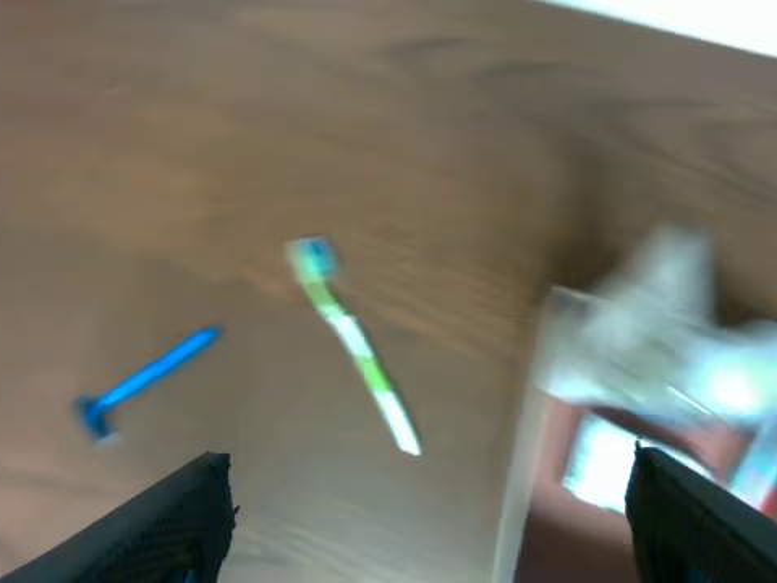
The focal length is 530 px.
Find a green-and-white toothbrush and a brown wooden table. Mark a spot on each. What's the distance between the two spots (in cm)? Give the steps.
Green-and-white toothbrush: pixel (355, 347), depth ~ 41.6 cm
Brown wooden table: pixel (94, 148), depth ~ 46.6 cm
Gap in the image plane ~ 29.5 cm
Depth gap = 46.6 - 41.6 = 5.0 cm
Total distance = sqrt(gap in the image plane**2 + depth gap**2) = sqrt(29.5**2 + 5.0**2) = 29.9 cm
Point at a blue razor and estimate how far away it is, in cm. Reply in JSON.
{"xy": [146, 381], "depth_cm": 41.1}
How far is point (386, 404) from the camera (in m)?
0.41
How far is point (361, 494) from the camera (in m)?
0.39
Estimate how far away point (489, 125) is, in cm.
46.4
